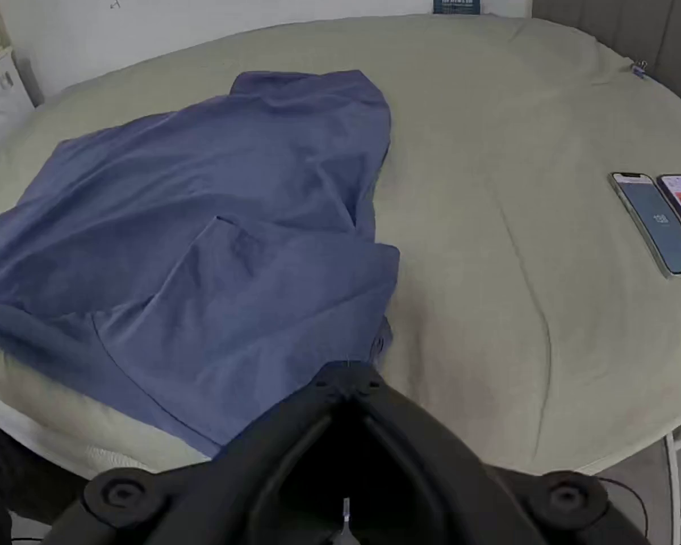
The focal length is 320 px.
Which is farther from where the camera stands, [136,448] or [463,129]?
[463,129]

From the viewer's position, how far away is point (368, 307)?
0.673ft

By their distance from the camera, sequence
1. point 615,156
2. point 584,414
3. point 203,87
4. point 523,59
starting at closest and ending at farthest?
point 584,414
point 615,156
point 523,59
point 203,87

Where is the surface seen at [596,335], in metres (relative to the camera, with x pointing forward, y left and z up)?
(0.191, -0.188, -0.055)

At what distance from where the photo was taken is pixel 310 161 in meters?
0.309

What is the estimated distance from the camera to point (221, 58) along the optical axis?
0.665 meters

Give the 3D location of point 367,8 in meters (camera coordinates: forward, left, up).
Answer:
(0.856, -0.087, 0.900)

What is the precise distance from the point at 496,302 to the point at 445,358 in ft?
0.190

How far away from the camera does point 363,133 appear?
32.9 cm

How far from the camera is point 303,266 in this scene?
224 millimetres

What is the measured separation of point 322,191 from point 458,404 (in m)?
0.207

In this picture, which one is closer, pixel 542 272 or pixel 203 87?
pixel 542 272

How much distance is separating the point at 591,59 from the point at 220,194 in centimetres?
73.1

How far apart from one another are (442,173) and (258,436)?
291 millimetres

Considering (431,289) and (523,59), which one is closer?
(431,289)

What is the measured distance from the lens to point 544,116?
1.098 ft

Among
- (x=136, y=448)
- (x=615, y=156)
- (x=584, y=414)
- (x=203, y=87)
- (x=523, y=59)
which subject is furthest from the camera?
(x=203, y=87)

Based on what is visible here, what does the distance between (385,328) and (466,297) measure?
6.5cm

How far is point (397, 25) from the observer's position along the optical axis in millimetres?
683

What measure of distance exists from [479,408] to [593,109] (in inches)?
17.64

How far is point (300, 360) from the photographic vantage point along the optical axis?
186 millimetres

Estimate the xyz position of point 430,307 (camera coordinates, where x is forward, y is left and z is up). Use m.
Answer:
(0.226, -0.064, -0.026)

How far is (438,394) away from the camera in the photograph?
194 mm
